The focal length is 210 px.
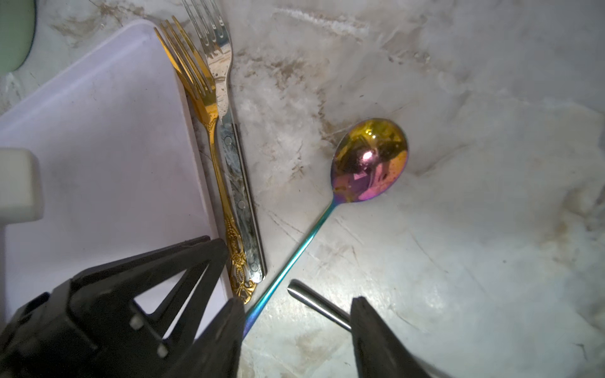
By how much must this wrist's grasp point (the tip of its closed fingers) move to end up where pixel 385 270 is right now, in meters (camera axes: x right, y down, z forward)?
(0.057, 0.000, 0.045)

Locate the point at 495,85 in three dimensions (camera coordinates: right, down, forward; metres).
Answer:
(0.108, -0.052, 0.115)

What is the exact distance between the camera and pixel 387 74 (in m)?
0.131

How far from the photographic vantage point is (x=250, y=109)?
161mm

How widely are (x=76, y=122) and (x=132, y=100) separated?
83 mm

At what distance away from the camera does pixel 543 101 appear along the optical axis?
11.0cm

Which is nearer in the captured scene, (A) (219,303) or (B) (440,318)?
(B) (440,318)

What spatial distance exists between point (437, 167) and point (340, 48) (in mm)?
93

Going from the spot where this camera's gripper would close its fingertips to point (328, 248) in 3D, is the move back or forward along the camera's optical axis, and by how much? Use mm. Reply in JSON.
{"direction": "forward", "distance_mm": 56}

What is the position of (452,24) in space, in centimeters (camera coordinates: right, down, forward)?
(8.7, -8.6, 11.9)

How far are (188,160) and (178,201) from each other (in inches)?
1.43

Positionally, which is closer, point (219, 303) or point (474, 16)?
point (474, 16)

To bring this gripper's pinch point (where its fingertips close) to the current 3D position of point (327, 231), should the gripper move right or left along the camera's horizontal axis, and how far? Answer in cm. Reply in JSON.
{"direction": "right", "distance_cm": 2.0}

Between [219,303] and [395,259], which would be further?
[219,303]

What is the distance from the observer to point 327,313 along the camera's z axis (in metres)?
0.154

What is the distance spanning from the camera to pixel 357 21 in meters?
0.134

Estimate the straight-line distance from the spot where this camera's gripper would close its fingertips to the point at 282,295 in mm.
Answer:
76

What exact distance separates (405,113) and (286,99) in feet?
0.261

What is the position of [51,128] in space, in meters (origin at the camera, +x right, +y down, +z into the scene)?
(-0.274, -0.061, 0.234)

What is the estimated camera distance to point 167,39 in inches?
6.77

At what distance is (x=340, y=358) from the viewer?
0.508 feet

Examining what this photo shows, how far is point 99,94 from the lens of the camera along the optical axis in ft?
0.679

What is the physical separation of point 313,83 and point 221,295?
17.4 centimetres

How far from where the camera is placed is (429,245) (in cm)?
13.1
